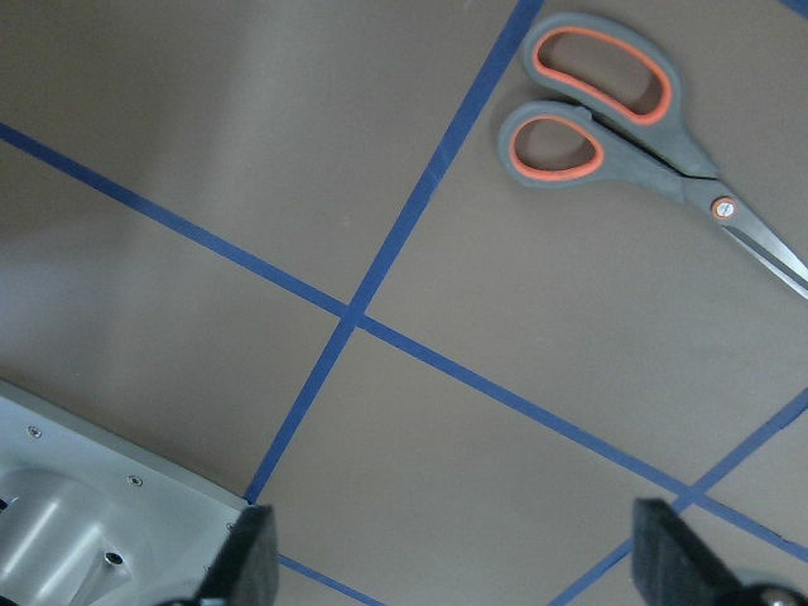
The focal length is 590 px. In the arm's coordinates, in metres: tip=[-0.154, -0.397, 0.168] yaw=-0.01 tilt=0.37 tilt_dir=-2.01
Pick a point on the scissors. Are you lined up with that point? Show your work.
Scissors: at (644, 148)
Going straight down, the gripper lands at: (481, 272)
Error right in the picture ≈ 0.073 m
Error up in the picture ≈ 0.068 m
Picture right, in the arm's axes = (cos(yaw), sin(yaw)) = (cos(-0.01), sin(-0.01)) = (1.000, -0.010)
Picture up, in the arm's axes = (-sin(yaw), cos(yaw)) = (0.010, 1.000)
Move = error right × picture right + error up × picture up = 0.073 × (1.000, -0.010) + 0.068 × (0.010, 1.000) = (0.074, 0.067) m
Goal = tip + move = (-0.154, -0.397) + (0.074, 0.067) = (-0.080, -0.330) m
Length of the move = √(0.074² + 0.067²) = 0.100 m
Lined up (within 0.02 m)? 0.100 ≥ 0.02, so no
